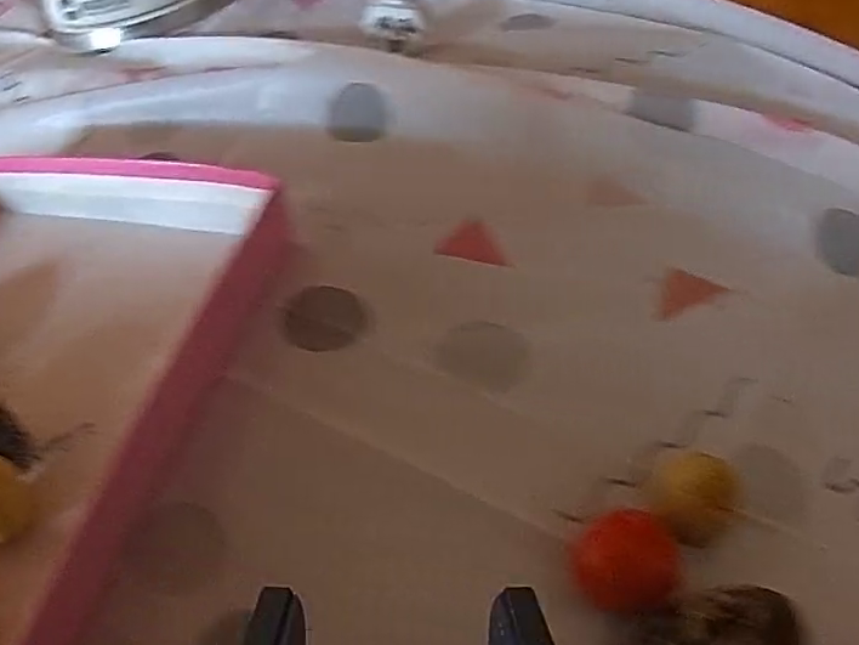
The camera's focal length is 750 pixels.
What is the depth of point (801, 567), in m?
0.197
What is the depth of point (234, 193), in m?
0.266
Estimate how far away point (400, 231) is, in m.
0.277
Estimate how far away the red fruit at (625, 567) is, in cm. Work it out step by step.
Physical span ≈ 2.8 cm
Endpoints: (625, 509), (625, 614)
Span in pixels = 614 − 509 = 105 px
Distance = focal length × physical span / span in pixels = 750 × 2.8 / 105 = 20.0 cm
